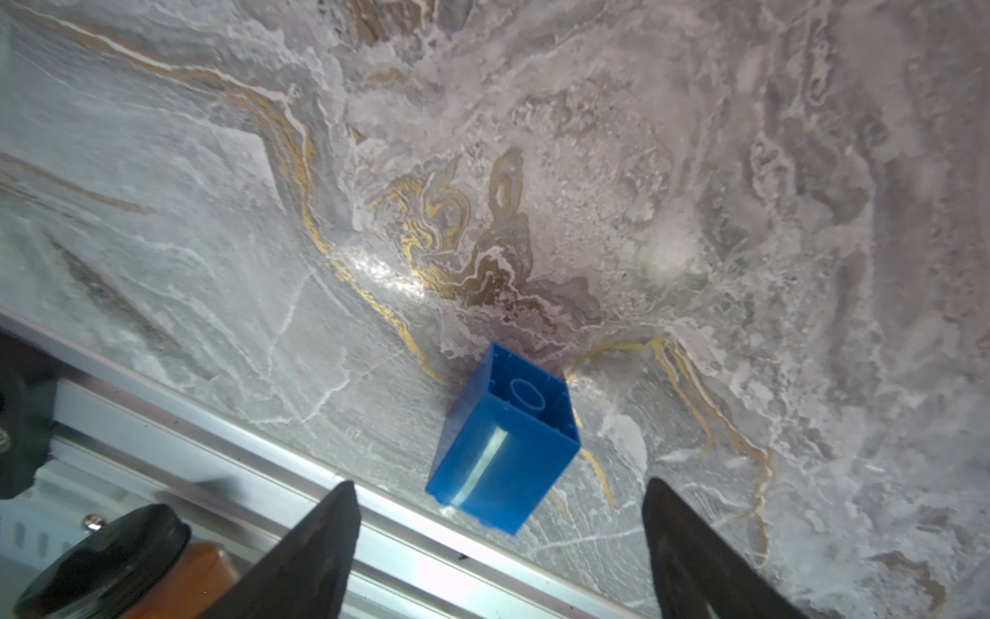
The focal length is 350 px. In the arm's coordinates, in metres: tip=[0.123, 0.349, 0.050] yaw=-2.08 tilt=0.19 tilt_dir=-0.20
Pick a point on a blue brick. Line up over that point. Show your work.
Blue brick: pixel (503, 449)
Going straight down, the gripper lands at: (498, 481)
Gap right in the image ~ 0.002 m
Gap up in the image ~ 0.010 m
Image right, in the arm's axes = (cos(yaw), sin(yaw)) = (cos(-2.08), sin(-2.08)) = (-0.487, -0.873)
Image up, in the arm's axes = (-sin(yaw), cos(yaw)) = (0.873, -0.487)
Move = gap right * image right + gap up * image up = 0.002 * (-0.487, -0.873) + 0.010 * (0.873, -0.487) = (0.008, -0.007) m
Goal = tip + move = (0.123, 0.349) + (0.008, -0.007) = (0.131, 0.342) m
Distance to move = sqrt(0.008**2 + (-0.007)**2) = 0.011 m
Lined up before moving (within 0.02 m)? 0.011 < 0.02, so yes
